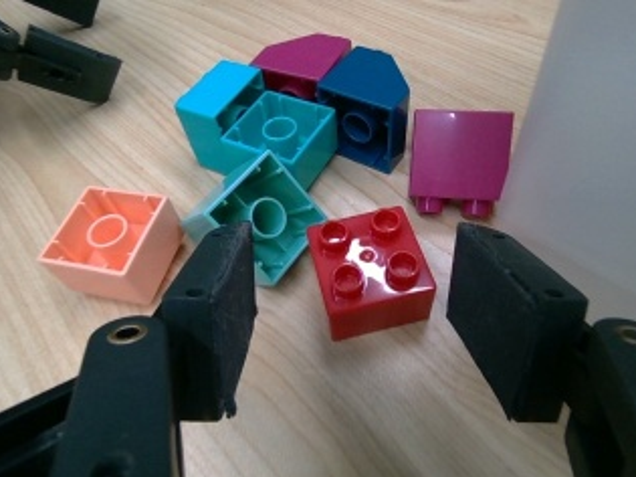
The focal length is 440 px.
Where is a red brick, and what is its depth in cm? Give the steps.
Location: (372, 271)
Endpoints: (360, 215), (388, 329)
Apparent size = √((388 − 360)² + (329 − 215)²) = 117 px
True size ≈ 3.6 cm
Depth = focal length × true size / apparent size = 440 × 3.6 / 117 = 13.5 cm
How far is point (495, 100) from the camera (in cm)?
19.2
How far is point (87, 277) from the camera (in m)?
0.14
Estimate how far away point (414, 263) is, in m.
0.12
